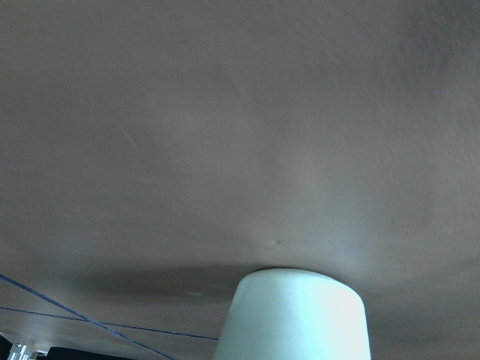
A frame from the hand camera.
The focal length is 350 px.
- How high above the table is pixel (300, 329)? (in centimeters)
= 2.7
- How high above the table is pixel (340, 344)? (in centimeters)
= 2.9
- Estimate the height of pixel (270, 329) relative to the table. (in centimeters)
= 2.8
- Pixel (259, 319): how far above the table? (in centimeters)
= 2.5
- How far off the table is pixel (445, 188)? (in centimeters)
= 0.0
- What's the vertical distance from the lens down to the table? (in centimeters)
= 5.3
